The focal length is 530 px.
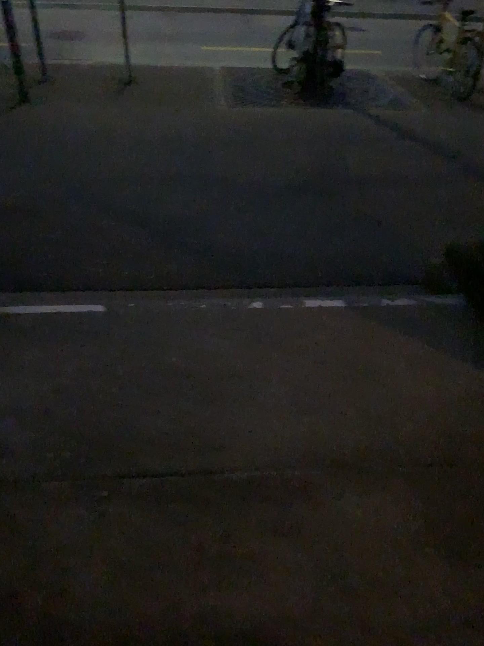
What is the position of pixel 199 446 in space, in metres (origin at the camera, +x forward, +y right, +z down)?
(1.72, -0.13, 0.42)

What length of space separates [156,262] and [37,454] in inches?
59.1

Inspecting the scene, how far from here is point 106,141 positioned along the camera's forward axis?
183 inches

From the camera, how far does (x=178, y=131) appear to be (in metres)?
4.97

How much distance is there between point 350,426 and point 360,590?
1.83ft

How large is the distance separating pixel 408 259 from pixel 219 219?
3.94 feet

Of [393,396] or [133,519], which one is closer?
[133,519]

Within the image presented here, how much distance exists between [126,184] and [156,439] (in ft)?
8.46

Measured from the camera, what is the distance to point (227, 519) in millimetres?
1505

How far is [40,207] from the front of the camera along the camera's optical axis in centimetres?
352

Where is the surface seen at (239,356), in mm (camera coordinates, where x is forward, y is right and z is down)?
(2088, -6, 155)

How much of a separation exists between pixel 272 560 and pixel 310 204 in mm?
2712

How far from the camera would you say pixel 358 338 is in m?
2.20

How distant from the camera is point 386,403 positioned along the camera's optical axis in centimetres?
189

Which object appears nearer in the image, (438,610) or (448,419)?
(438,610)

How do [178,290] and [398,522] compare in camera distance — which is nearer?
[398,522]

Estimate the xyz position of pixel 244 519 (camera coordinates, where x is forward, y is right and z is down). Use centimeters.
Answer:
(151, 1, 57)

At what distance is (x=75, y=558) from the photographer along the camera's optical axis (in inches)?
55.3

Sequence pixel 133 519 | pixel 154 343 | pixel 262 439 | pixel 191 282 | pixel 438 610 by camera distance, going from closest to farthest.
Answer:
pixel 438 610 → pixel 133 519 → pixel 262 439 → pixel 154 343 → pixel 191 282

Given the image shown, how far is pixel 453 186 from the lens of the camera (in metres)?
4.03

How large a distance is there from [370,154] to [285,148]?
0.74 meters

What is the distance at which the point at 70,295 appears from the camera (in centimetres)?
246

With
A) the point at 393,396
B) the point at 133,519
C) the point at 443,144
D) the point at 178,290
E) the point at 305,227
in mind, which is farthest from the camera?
the point at 443,144
